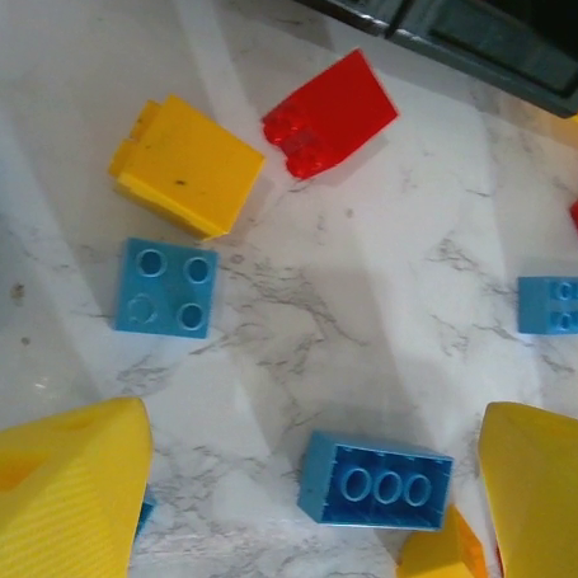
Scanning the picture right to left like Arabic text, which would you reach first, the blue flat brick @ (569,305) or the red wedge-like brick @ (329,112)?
the blue flat brick
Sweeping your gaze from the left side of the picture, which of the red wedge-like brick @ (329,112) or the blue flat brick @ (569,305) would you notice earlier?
the red wedge-like brick
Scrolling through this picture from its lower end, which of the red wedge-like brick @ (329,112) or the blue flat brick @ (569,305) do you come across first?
the blue flat brick
